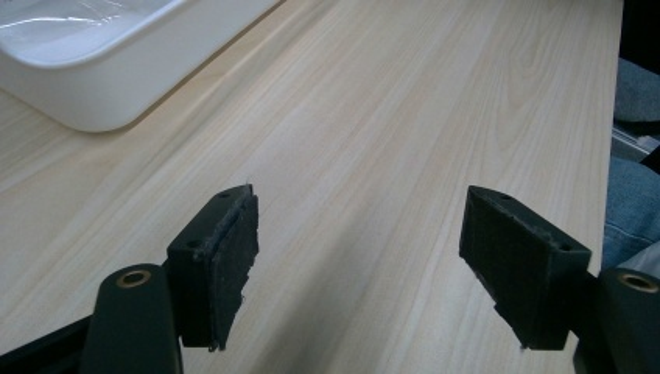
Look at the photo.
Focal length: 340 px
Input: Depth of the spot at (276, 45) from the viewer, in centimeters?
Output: 22.5cm.
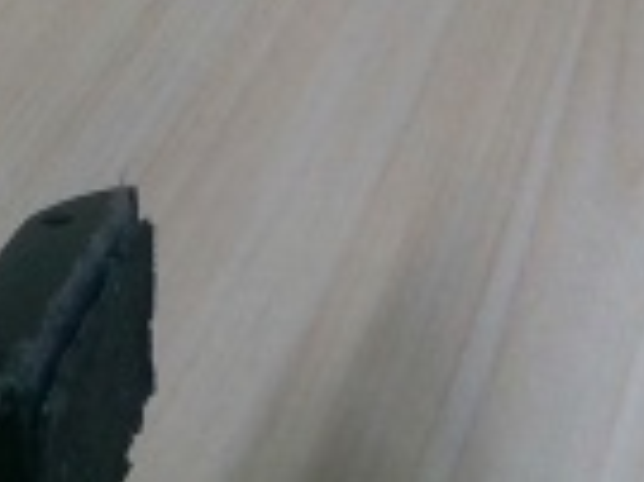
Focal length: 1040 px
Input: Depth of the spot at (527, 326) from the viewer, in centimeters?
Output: 15.5cm.
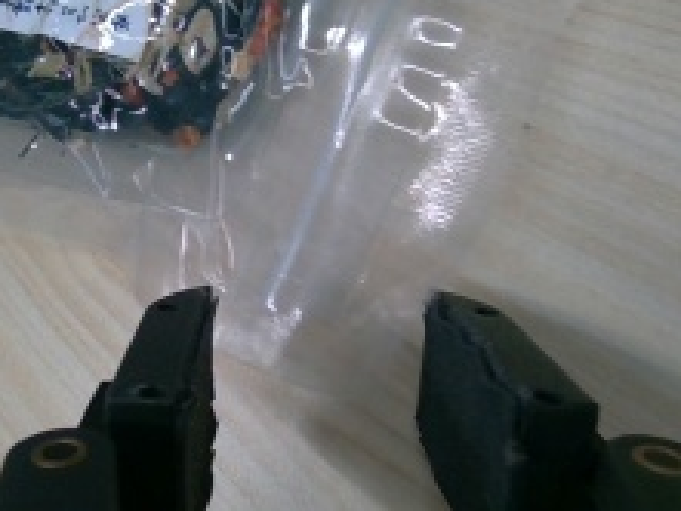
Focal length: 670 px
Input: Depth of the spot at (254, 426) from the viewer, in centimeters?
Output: 12.4cm.
